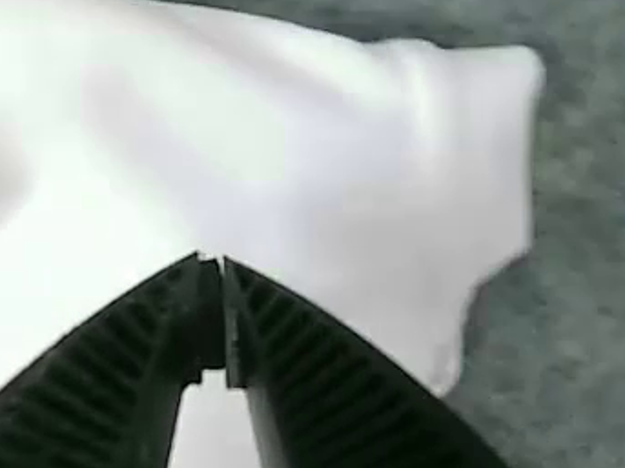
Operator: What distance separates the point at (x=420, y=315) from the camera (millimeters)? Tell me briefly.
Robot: Relative to the camera, the point at (x=420, y=315) sits at a depth of 171 mm.
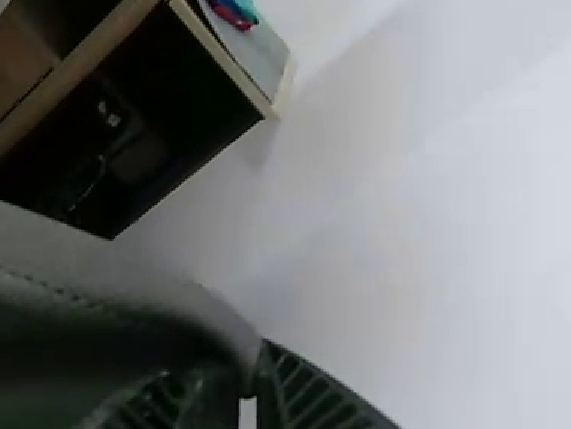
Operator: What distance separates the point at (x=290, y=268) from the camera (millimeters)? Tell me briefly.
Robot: Relative to the camera, the point at (x=290, y=268) sits at a depth of 1031 mm.
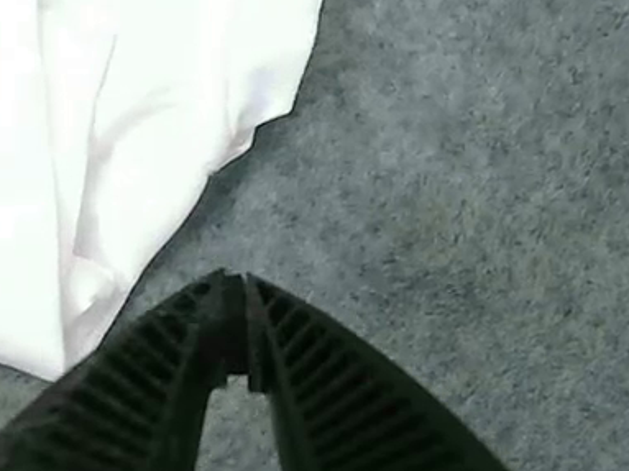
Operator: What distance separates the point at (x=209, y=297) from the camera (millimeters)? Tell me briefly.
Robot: Relative to the camera, the point at (x=209, y=297) sits at a depth of 125 mm.
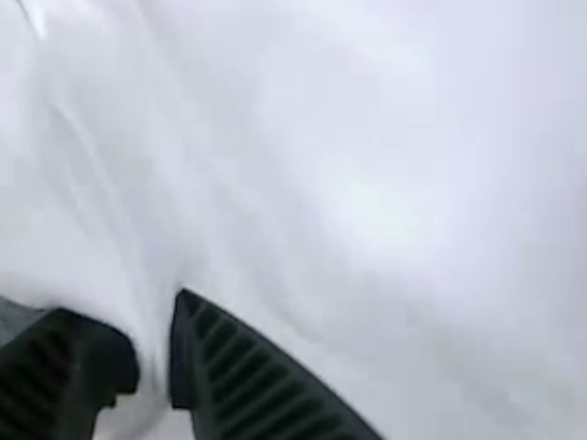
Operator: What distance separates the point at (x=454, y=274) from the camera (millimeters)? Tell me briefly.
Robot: Relative to the camera, the point at (x=454, y=274) sits at a depth of 171 mm.
